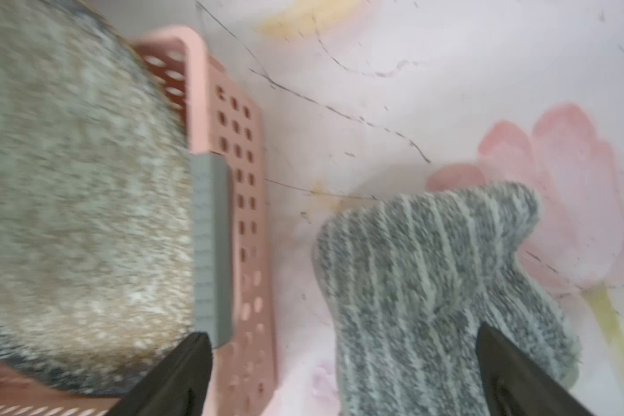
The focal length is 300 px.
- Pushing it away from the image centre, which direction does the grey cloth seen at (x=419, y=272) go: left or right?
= right
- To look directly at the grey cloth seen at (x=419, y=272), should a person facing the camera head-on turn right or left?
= left
